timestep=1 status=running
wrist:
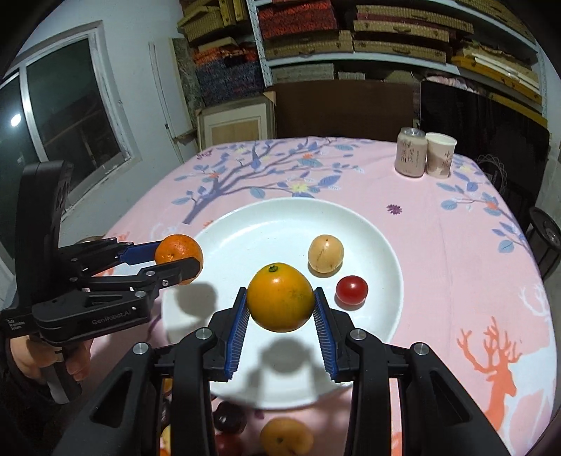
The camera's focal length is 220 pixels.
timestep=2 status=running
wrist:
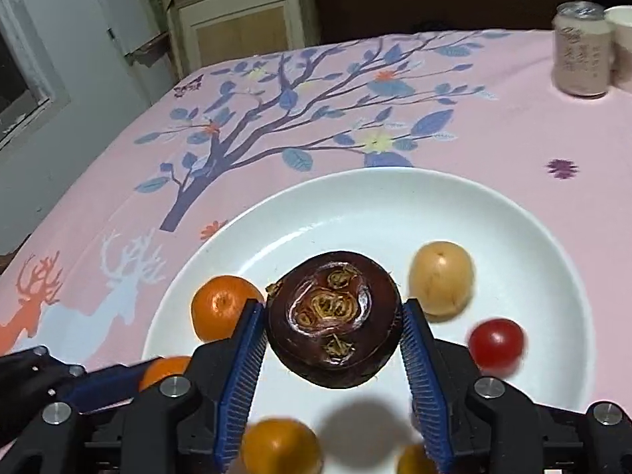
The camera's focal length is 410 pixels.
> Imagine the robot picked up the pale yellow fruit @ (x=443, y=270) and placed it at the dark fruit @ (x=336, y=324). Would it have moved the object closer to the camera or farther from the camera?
closer
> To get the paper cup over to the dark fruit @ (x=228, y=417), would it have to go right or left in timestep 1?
left
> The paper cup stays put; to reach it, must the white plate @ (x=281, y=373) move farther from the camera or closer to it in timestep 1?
farther
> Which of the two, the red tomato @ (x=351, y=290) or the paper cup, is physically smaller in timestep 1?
the red tomato
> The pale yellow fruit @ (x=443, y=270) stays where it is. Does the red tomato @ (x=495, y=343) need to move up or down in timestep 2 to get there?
up
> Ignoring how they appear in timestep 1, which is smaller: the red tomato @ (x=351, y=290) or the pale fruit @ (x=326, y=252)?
the red tomato
